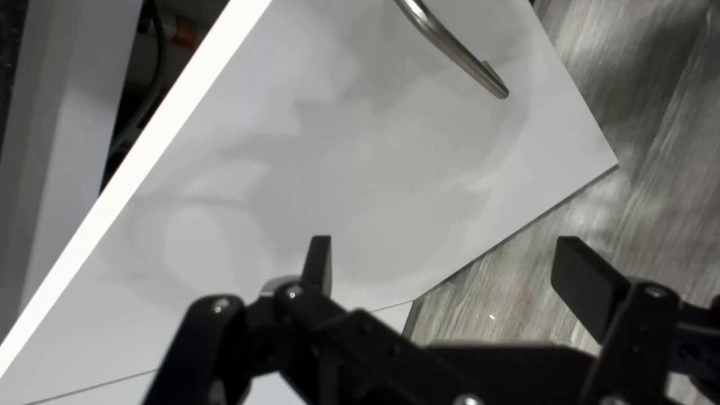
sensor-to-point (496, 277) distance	89 centimeters
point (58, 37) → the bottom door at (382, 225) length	29 centimeters
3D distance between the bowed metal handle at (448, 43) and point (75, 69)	28 centimeters
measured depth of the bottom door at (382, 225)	40 centimeters
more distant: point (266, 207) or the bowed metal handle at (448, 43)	Point (266, 207)
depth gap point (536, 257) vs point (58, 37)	57 centimeters
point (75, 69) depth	30 centimeters
